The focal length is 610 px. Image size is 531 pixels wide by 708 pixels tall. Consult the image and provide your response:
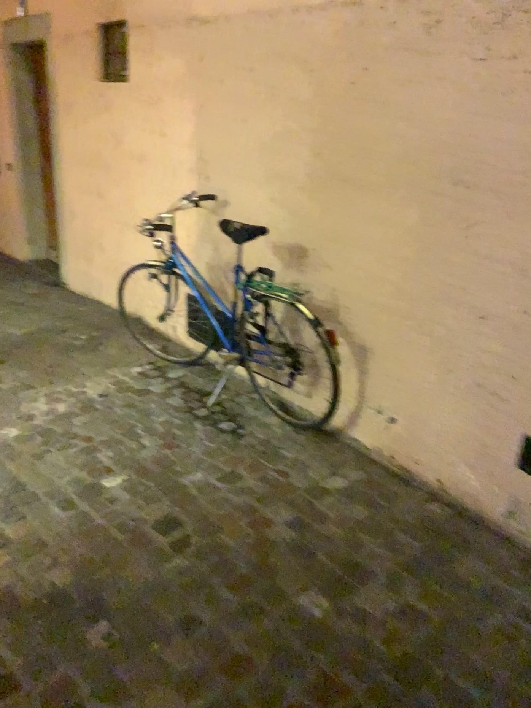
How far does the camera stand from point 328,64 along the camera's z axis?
2.46 m

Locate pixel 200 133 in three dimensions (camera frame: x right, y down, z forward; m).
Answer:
(-0.36, -1.24, 3.39)

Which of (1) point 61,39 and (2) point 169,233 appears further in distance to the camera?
(1) point 61,39

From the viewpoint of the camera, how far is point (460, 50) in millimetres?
1949

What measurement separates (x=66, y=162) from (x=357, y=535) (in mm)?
3846

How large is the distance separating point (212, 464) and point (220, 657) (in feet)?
3.37

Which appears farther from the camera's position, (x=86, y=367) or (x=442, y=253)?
(x=86, y=367)

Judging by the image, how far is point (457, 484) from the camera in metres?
2.25

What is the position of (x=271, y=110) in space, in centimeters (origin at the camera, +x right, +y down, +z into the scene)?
(3, -115, 285)

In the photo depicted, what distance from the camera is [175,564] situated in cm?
192

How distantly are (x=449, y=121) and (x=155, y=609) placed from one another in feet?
5.90

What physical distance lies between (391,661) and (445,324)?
1143 millimetres

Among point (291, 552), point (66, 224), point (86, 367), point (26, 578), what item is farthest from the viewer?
point (66, 224)

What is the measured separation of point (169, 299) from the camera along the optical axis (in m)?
3.83

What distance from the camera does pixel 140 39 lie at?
3809 millimetres

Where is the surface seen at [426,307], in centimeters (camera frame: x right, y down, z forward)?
(60, -17, 227)

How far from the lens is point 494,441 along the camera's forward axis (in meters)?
2.10

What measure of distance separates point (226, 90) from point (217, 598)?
248 centimetres

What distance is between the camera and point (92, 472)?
245 cm

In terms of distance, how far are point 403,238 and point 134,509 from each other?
55.7 inches

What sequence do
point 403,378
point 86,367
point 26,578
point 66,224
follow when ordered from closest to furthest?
point 26,578
point 403,378
point 86,367
point 66,224

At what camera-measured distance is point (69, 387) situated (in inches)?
131

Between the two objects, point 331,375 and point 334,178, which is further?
point 331,375
